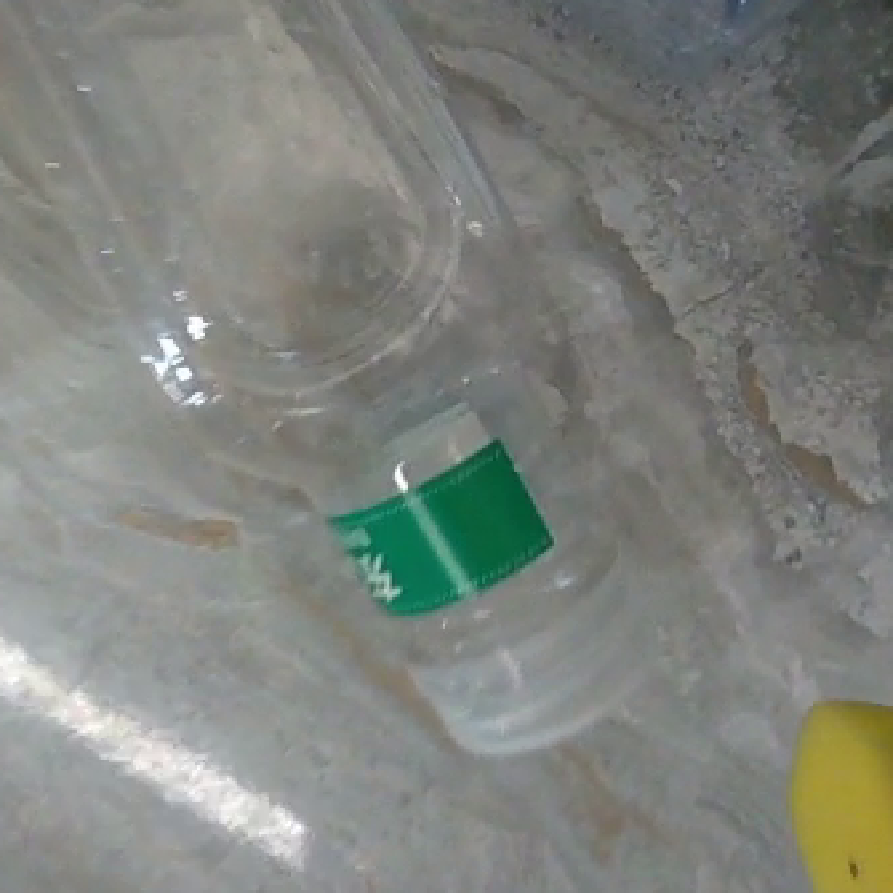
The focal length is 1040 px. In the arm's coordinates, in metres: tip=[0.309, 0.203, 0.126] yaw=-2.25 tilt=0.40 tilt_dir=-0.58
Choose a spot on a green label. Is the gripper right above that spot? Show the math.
Green label: at (438, 545)
Spot straight below the gripper: (352, 578)
Error right in the image ≈ 0.013 m
Error up in the image ≈ 0.006 m
Image right, in the arm's axes = (cos(yaw), sin(yaw)) = (cos(-2.25), sin(-2.25)) = (-0.628, -0.778)
Image up, in the arm's axes = (-sin(yaw), cos(yaw)) = (0.778, -0.628)
Move = error right × image right + error up × image up = 0.013 × (-0.628, -0.778) + 0.006 × (0.778, -0.628) = (-0.003, -0.014) m
Goal = tip + move = (0.309, 0.203) + (-0.003, -0.014) = (0.306, 0.189) m
Distance to move = √((-0.003)² + (-0.014)²) = 0.014 m
Lined up (within 0.02 m)? 0.014 < 0.02, so yes
